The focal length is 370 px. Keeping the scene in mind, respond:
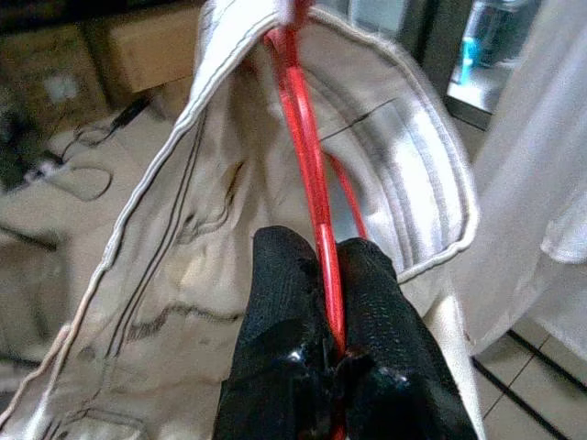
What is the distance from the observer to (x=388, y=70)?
12.2 cm

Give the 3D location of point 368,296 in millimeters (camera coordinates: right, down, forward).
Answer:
(14, 15, 68)

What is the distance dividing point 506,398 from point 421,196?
37.12 inches

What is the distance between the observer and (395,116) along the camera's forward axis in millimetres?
133

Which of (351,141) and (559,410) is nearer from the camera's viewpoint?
(351,141)

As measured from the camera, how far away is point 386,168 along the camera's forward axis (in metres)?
0.140

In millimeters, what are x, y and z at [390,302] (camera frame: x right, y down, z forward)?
(18, 16, 67)

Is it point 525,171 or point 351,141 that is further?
point 525,171

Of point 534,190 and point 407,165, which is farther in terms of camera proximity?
point 534,190

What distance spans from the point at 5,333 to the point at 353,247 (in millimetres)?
1122

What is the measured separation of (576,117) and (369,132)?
57.1cm

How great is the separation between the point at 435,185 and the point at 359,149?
0.031 meters

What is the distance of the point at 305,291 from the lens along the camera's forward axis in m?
0.068

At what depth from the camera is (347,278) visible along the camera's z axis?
0.075 m

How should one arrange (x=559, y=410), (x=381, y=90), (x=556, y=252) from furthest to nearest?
(x=559, y=410)
(x=556, y=252)
(x=381, y=90)

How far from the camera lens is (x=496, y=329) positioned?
29.82 inches

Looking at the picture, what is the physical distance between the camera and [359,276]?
0.240 feet

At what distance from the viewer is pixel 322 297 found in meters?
0.069

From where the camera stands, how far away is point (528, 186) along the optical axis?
25.37 inches

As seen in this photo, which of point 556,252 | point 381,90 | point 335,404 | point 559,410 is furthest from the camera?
point 559,410

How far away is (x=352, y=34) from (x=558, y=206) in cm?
61.7

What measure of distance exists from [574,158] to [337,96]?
0.581 metres

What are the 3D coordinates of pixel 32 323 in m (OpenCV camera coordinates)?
(-0.650, 0.268, 0.914)
